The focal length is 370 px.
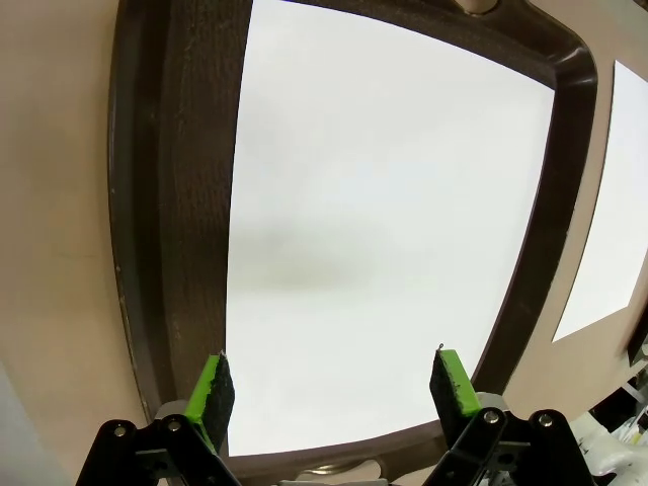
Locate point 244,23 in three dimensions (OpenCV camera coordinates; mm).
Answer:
(-35, -99, 143)

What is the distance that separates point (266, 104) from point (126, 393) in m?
0.194

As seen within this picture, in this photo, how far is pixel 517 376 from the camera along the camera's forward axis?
33.8 centimetres

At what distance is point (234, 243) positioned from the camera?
0.597 ft

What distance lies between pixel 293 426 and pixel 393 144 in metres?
0.209

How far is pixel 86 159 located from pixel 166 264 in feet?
0.220

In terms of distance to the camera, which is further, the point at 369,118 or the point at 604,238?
the point at 604,238

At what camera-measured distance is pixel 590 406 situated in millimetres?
529

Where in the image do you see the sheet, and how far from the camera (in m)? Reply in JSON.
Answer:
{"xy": [385, 233], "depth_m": 0.208}

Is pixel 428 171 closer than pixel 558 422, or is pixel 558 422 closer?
pixel 558 422

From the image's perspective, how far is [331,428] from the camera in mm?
264

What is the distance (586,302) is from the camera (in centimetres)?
33.7

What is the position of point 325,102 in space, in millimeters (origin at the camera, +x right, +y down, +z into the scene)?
(2, -68, 169)

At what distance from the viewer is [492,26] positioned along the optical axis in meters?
0.175

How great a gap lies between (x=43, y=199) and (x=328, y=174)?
0.149 m

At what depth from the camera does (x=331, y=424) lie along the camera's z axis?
0.856 feet

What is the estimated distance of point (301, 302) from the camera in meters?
0.208
